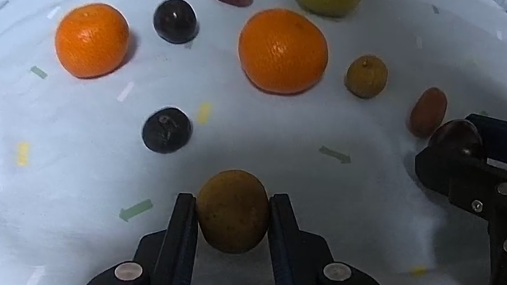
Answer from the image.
Edge to edge, how wide is the orange fruit at (283, 51), in centimeters?
Answer:
About 4.5 centimetres.
How wide does the small brown round fruit at (231, 199) measure, in centimeters?
Answer:
About 2.2 centimetres.
What is the Euclidean distance between the small brown round fruit at (231, 199) and the orange fruit at (283, 51), in centimeters?
Answer:
About 8.5 centimetres.
